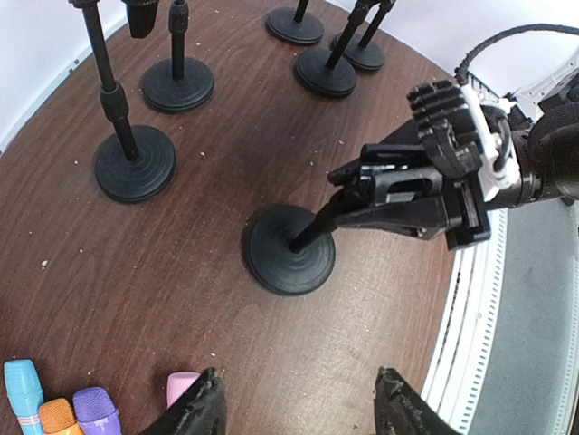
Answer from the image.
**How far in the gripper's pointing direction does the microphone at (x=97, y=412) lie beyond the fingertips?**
0.060 m.

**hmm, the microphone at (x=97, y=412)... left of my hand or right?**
Left.

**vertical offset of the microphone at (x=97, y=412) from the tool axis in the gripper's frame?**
0.175 m down.

